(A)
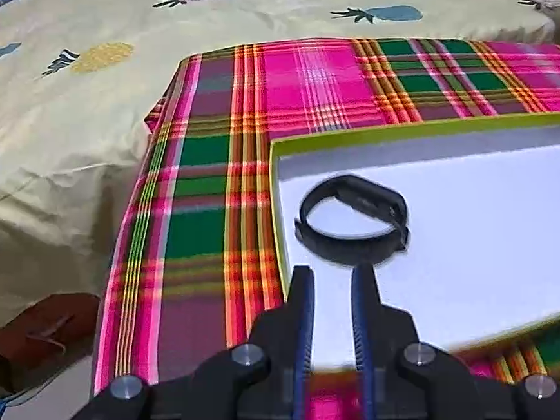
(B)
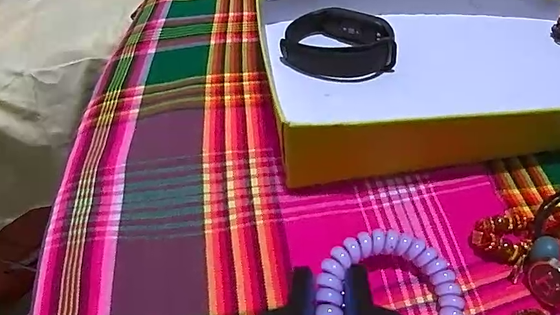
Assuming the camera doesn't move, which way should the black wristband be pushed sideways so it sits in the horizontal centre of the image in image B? left
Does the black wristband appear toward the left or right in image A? right
